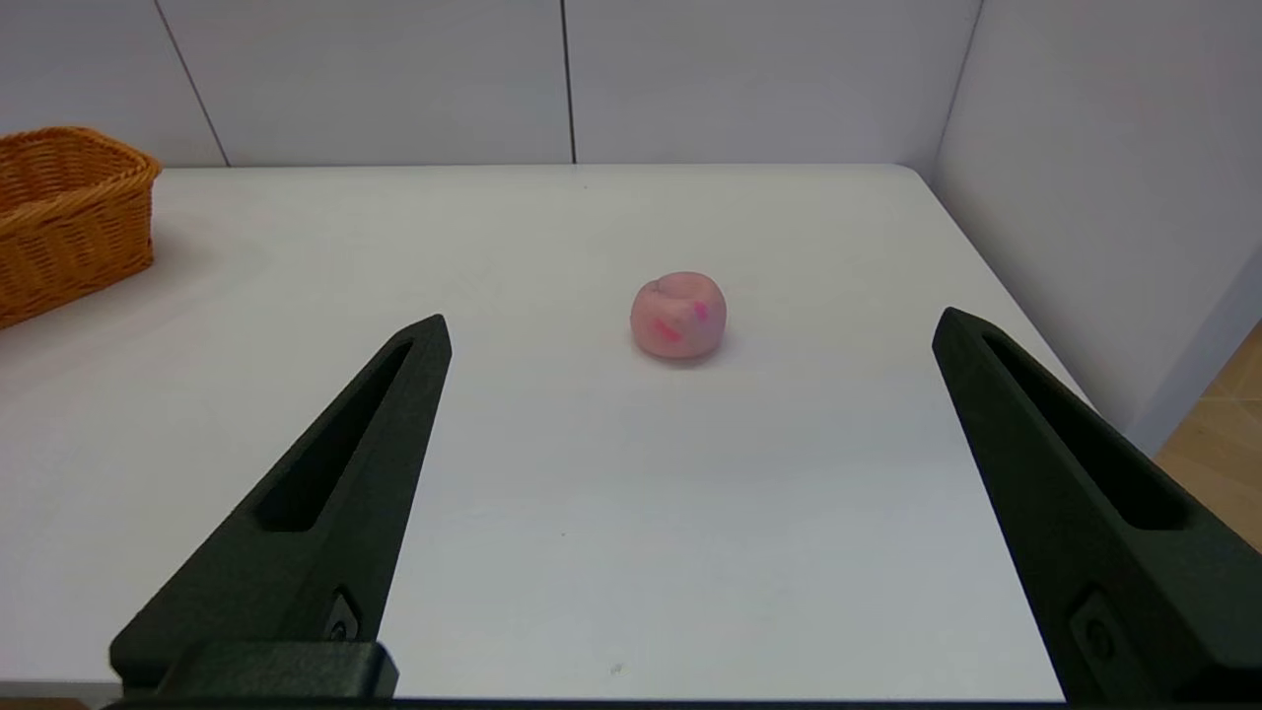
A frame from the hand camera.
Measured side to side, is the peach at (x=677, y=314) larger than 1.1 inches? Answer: yep
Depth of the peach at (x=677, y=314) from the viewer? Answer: 15.4 inches
